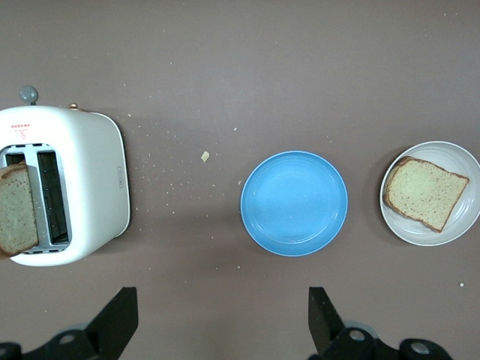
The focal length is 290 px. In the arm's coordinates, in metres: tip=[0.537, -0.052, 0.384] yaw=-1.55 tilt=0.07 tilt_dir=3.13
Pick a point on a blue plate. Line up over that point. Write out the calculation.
Blue plate: at (294, 204)
Going straight down, the gripper lands at: (237, 184)
Gap right in the image ≈ 0.107 m
Gap up in the image ≈ -0.040 m
Image right, in the arm's axes = (cos(yaw), sin(yaw)) = (cos(-1.55), sin(-1.55)) = (0.021, -1.000)
Image up, in the arm's axes = (-sin(yaw), cos(yaw)) = (1.000, 0.021)
Move = gap right * image right + gap up * image up = 0.107 * (0.021, -1.000) + (-0.040) * (1.000, 0.021) = (-0.038, -0.108) m
Target = tip + move = (0.537, -0.052) + (-0.038, -0.108) = (0.499, -0.160) m
Distance to move = sqrt((-0.038)^2 + (-0.108)^2) = 0.114 m
Already lined up (within 0.02 m)? 0.114 >= 0.02, so no
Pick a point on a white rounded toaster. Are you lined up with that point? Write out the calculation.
White rounded toaster: at (70, 148)
Going straight down, the gripper lands at: (237, 184)
Gap right in the image ≈ -0.216 m
Gap up in the image ≈ 0.077 m
Image right, in the arm's axes = (cos(yaw), sin(yaw)) = (cos(-1.55), sin(-1.55)) = (0.021, -1.000)
Image up, in the arm's axes = (-sin(yaw), cos(yaw)) = (1.000, 0.021)
Move = gap right * image right + gap up * image up = -0.216 * (0.021, -1.000) + 0.077 * (1.000, 0.021) = (0.072, 0.218) m
Target = tip + move = (0.537, -0.052) + (0.072, 0.218) = (0.609, 0.166) m
Distance to move = sqrt(0.072^2 + 0.218^2) = 0.230 m
Lined up (within 0.02 m)? 0.230 >= 0.02, so no
